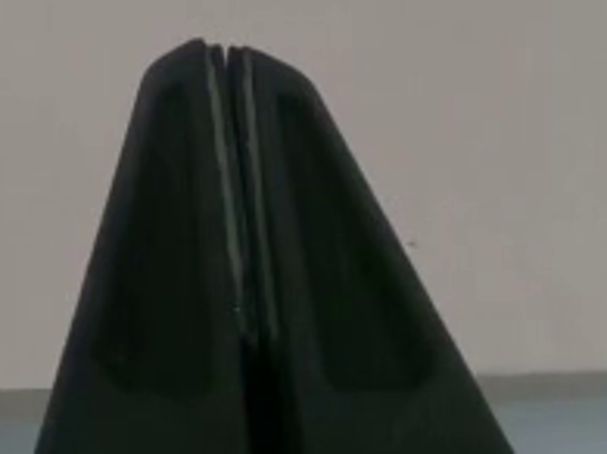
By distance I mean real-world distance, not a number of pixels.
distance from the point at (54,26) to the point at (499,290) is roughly 21.0 cm
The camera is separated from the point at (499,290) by 36.6 cm.
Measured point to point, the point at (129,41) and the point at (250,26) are 5.3 cm apart.
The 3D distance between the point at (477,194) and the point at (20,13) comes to 20.5 cm.
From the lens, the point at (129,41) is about 42.0 cm away.
